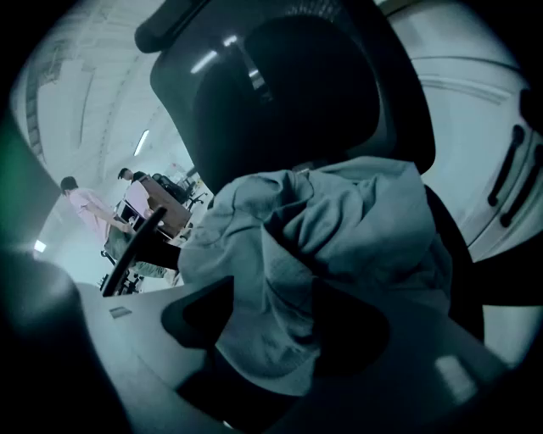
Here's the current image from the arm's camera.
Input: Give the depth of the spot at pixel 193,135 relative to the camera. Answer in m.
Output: Roughly 0.216 meters.
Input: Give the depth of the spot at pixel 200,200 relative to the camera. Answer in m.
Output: Roughly 2.415 meters.
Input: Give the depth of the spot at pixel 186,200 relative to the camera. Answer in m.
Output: Roughly 2.275 meters.
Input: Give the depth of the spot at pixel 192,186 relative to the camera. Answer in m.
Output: Roughly 2.350 meters.
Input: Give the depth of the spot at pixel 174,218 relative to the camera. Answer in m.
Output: Roughly 1.421 meters.
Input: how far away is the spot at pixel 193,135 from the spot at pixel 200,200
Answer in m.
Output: Around 2.577 meters.
